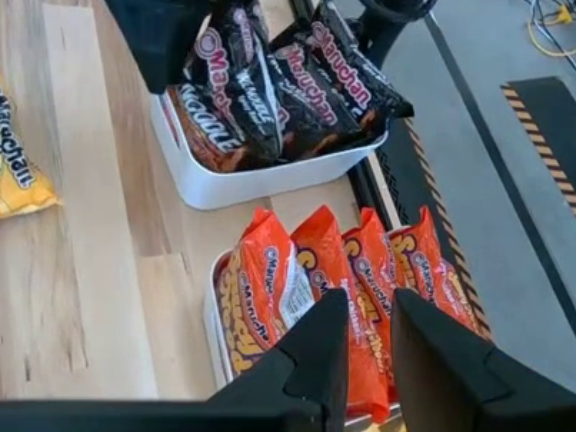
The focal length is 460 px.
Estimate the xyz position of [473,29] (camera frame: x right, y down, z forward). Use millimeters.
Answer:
(943, -944, 2287)

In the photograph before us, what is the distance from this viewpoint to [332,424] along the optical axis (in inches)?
2.66

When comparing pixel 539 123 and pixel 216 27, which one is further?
pixel 539 123

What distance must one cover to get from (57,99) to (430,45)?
79.01 inches

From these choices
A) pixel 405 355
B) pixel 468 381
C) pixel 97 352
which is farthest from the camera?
pixel 97 352

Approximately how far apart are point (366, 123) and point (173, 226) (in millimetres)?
198

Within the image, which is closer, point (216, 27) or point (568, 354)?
point (216, 27)

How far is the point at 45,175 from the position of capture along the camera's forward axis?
1.312 ft

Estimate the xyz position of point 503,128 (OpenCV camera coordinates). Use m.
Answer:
(0.980, -0.399, 2.029)

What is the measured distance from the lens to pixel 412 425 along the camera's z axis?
0.273ft

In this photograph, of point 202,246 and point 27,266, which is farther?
point 202,246

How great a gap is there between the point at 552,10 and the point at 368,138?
2918mm

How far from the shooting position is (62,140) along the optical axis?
0.417 m

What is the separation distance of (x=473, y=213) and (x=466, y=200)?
57 millimetres

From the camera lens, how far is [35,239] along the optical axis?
37.6cm

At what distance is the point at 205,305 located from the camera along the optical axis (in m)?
0.394

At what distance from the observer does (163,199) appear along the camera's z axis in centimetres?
42.6

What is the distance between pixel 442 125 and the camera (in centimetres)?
189.5

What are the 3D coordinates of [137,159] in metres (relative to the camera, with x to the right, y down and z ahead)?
(-0.135, -0.051, 0.433)

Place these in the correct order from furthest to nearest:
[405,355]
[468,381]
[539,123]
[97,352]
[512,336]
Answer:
1. [539,123]
2. [512,336]
3. [97,352]
4. [405,355]
5. [468,381]

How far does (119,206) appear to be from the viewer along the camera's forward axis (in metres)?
0.410

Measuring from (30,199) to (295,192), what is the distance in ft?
0.758

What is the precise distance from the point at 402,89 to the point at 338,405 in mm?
1968
